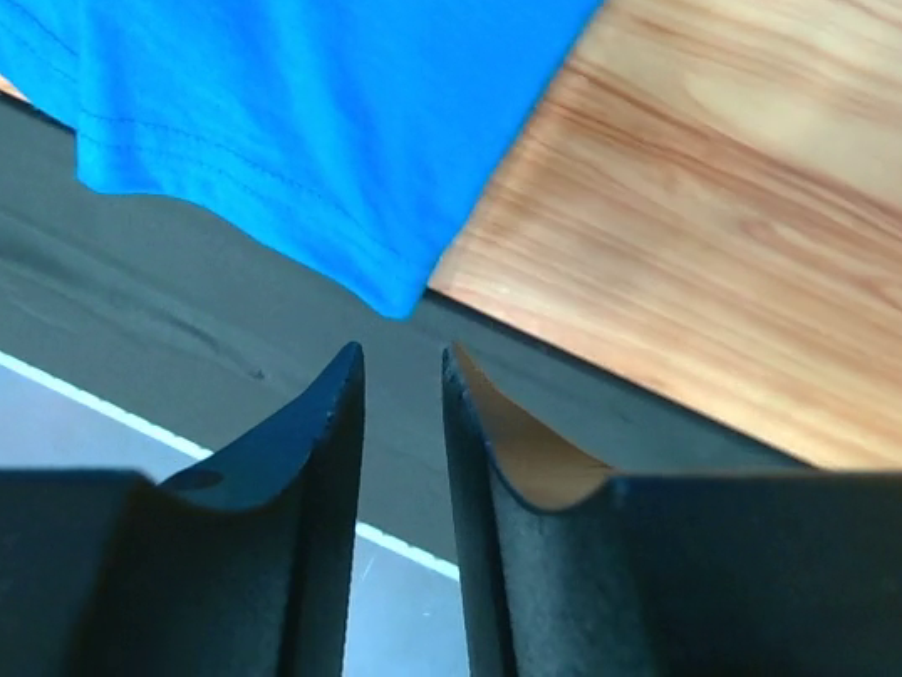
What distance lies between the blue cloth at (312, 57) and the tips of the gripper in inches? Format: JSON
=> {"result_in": 2.7}
